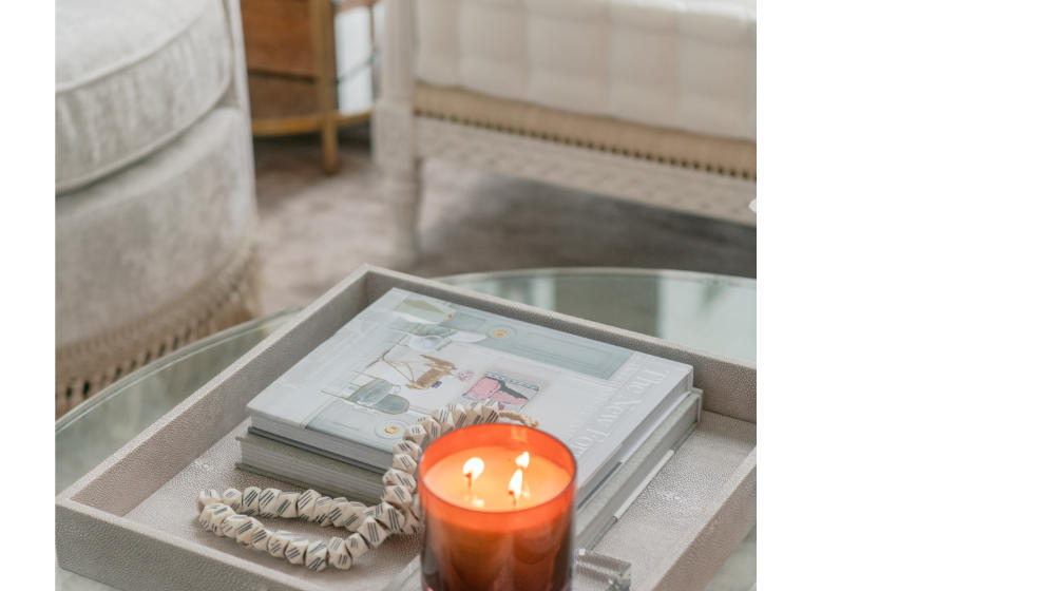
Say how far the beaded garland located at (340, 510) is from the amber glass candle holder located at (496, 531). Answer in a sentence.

The distance separating the beaded garland located at (340, 510) and the amber glass candle holder located at (496, 531) is roughly 0.6 ft.

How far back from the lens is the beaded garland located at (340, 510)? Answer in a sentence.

Relative to the camera, the beaded garland located at (340, 510) sits at a depth of 4.6 ft.

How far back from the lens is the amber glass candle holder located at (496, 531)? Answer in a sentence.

The z-distance from the camera to the amber glass candle holder located at (496, 531) is 4.1 ft.

